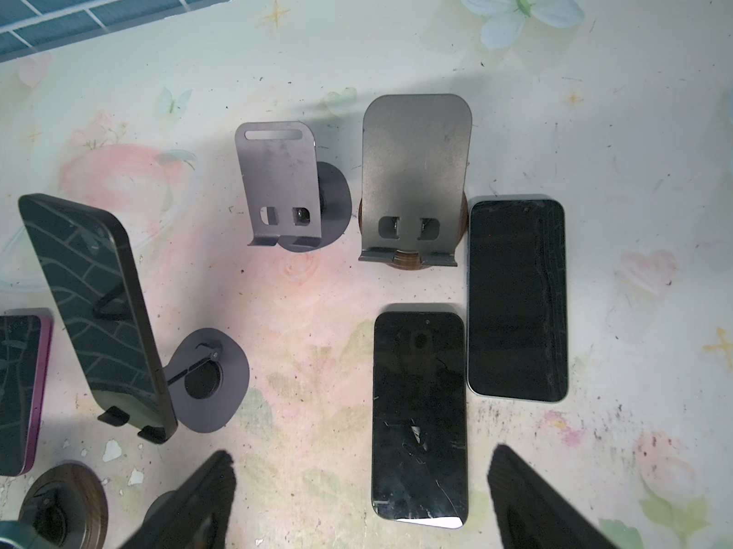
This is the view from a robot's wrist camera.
[request] Sweeping right in the camera image, does the gripper travel away from or toward the grey-edged phone at (79, 239)?
[reply] away from
[request] A crop window is centered on the black phone at (418, 433). To re-center it on the grey-edged phone at (79, 239), which way should it slide, right or left?
[reply] left
[request] With y growing downward, would a filter keeping objects whose y is smaller than the y of the black phone at (418, 433) keep the grey-edged phone at (79, 239)?
[reply] yes
[request] Plotting raw top-origin pixel (x, y) centers on a standard y-up chart, which point sits nearer the chart's top, the grey-edged phone at (79, 239) or the black phone at (418, 433)?
[reply] the black phone
